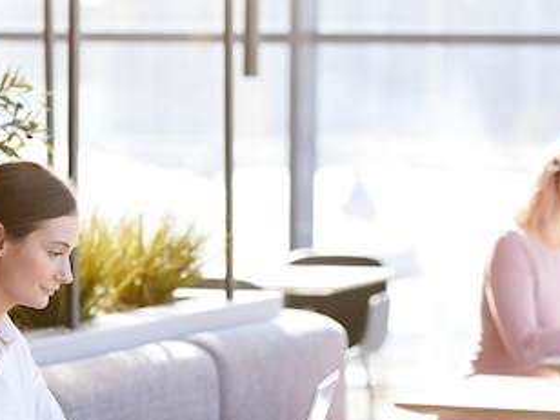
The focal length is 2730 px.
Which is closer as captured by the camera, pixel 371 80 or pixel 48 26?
pixel 48 26

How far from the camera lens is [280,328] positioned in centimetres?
846

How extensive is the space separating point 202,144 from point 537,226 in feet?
20.5

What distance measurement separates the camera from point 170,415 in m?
7.19

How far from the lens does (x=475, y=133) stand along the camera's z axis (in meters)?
14.2

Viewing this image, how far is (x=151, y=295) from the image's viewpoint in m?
8.36

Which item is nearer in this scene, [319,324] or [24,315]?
[24,315]

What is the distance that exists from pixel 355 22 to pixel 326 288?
3.20 meters

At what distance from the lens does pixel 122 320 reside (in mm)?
7751

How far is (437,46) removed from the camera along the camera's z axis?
554 inches

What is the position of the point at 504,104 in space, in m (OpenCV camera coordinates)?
(1.15, -0.54, 14.05)

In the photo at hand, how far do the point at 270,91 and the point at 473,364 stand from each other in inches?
245

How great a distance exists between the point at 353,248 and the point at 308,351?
574 centimetres

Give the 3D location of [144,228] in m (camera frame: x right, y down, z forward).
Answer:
(-0.42, 0.06, 8.44)

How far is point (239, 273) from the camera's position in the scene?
1208 centimetres

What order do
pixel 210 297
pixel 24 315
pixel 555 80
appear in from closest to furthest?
pixel 24 315 < pixel 210 297 < pixel 555 80

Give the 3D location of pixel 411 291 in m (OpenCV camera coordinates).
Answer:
(0.69, 0.43, 14.25)

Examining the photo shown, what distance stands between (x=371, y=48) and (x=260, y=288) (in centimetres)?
323

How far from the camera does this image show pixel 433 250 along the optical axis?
14211mm

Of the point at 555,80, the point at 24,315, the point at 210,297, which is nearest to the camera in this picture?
the point at 24,315

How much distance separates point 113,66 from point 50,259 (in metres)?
9.41

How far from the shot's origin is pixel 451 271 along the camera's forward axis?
46.6 ft

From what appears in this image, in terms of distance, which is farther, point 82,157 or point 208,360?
point 82,157
